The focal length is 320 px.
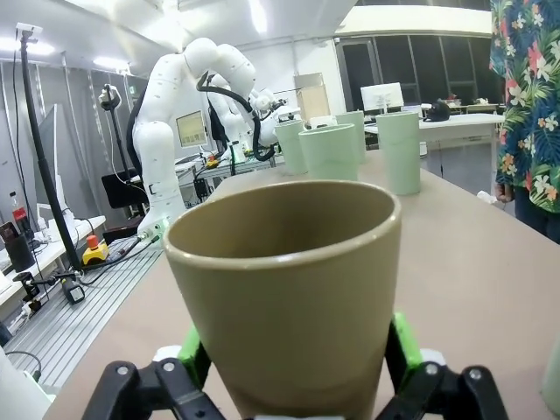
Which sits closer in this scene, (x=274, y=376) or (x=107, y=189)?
(x=274, y=376)

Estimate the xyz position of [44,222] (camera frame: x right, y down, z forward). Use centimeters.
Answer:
(-95.9, 0.5, 102.8)

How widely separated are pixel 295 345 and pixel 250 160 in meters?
2.558

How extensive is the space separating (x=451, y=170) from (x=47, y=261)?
13.168ft

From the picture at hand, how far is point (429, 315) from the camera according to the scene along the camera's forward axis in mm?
264

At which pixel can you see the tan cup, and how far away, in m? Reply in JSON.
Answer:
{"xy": [284, 290], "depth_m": 0.070}

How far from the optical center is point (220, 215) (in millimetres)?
120

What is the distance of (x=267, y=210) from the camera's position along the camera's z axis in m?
0.130

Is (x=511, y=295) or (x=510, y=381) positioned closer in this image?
(x=510, y=381)

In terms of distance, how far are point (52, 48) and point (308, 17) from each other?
3932mm

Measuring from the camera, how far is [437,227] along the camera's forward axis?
0.433m

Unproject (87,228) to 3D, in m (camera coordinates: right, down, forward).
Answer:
(-0.731, 0.028, 1.037)

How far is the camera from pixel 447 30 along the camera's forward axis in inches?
188.78

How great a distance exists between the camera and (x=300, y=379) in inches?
3.25

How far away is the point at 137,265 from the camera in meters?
0.899

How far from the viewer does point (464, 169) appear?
3.439 metres

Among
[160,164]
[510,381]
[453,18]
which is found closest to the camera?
[510,381]

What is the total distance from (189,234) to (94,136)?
17.310ft
